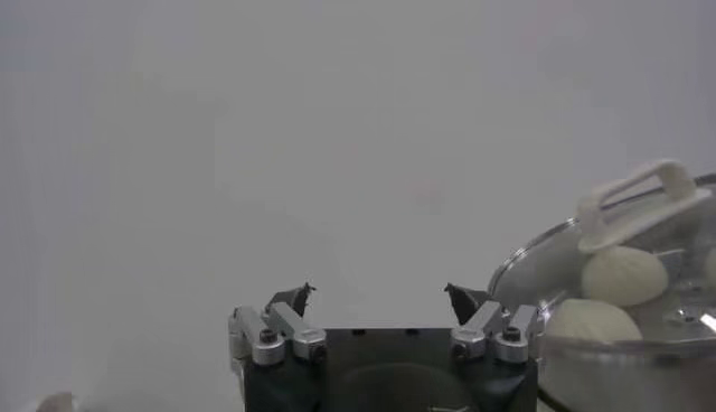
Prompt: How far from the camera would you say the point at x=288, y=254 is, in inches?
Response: 24.4 in

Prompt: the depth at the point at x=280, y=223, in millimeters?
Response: 615 mm

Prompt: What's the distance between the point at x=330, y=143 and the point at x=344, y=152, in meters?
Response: 0.026 m

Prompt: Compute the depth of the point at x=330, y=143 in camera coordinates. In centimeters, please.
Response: 60.9 cm

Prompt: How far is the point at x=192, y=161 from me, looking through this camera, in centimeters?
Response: 59.6 cm

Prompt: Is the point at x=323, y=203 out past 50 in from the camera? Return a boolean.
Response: false

